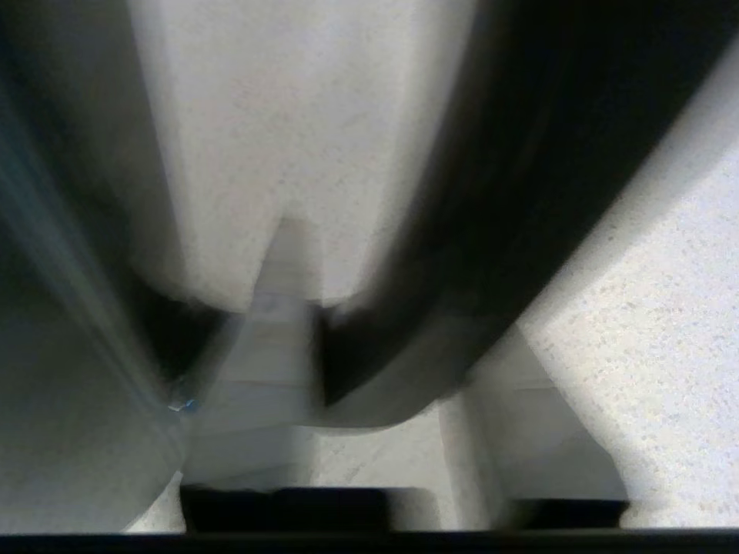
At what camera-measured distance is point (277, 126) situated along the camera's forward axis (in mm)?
247

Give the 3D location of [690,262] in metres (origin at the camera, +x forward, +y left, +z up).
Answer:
(0.260, -0.160, 0.007)

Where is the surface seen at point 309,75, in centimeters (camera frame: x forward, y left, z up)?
(26.5, 3.3, 10.9)

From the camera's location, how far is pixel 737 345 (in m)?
0.24

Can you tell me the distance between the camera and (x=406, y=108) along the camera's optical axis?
10.70 inches

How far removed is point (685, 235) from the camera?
0.882ft

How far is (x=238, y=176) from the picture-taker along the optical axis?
230 mm

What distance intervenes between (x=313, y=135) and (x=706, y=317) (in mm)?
209

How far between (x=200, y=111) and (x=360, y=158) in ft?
0.27

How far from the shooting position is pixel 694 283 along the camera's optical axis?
0.26 meters

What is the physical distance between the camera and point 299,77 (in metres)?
0.26

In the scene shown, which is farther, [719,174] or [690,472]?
[719,174]

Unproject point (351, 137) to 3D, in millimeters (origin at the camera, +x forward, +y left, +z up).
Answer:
(254, 10, 71)

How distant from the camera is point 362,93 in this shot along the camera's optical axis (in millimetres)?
268

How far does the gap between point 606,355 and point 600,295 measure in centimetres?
3.0

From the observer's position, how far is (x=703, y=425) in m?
0.22

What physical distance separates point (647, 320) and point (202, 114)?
0.23 m

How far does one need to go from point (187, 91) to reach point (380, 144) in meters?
0.10

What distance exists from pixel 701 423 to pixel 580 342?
58 mm
